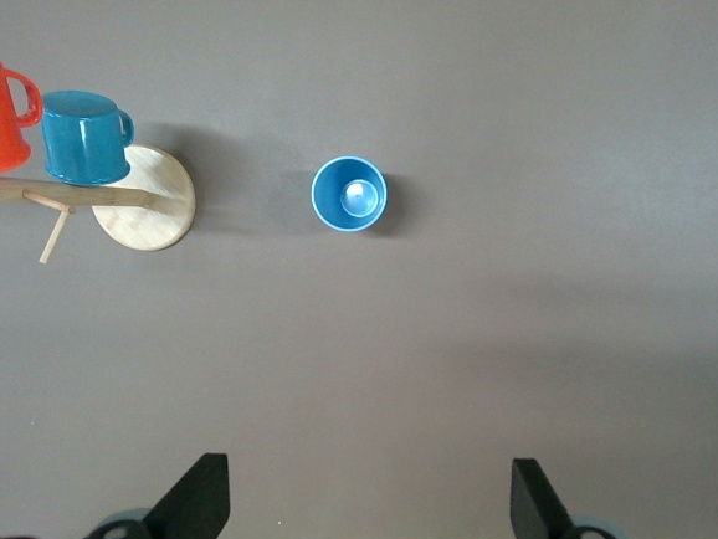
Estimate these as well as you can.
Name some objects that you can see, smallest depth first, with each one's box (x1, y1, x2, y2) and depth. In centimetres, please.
1. blue cup: [41, 91, 134, 185]; 45.2 cm
2. blue cup: [312, 156, 388, 232]; 60.0 cm
3. wooden mug rack: [0, 144, 195, 263]; 60.3 cm

